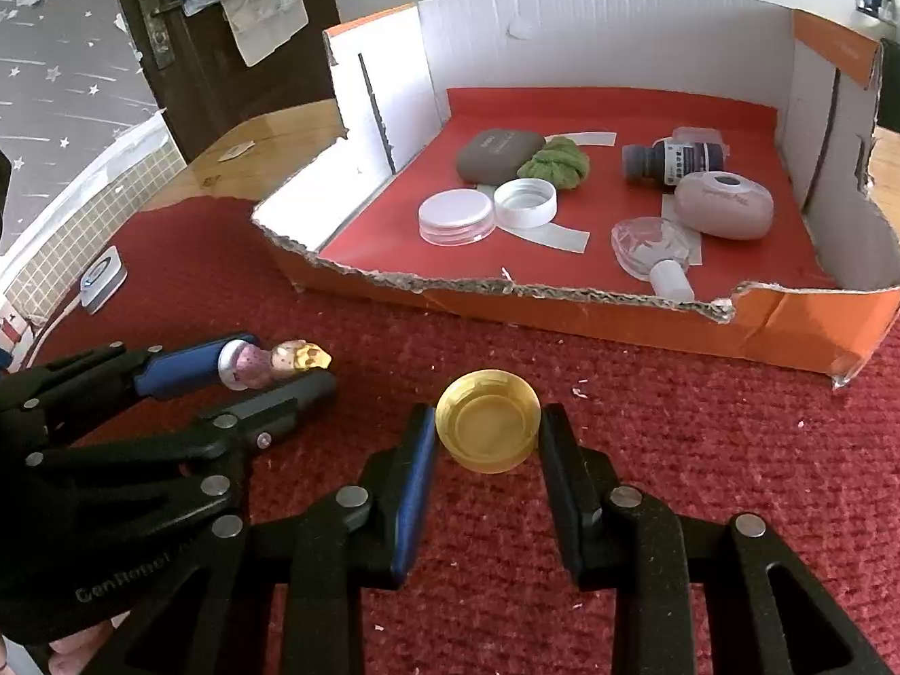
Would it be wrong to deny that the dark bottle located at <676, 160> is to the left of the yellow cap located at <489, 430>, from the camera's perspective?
no
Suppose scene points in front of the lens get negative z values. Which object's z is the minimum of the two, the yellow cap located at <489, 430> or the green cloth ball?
the green cloth ball
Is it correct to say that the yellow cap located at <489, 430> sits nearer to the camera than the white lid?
yes
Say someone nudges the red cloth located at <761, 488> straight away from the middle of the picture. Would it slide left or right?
right
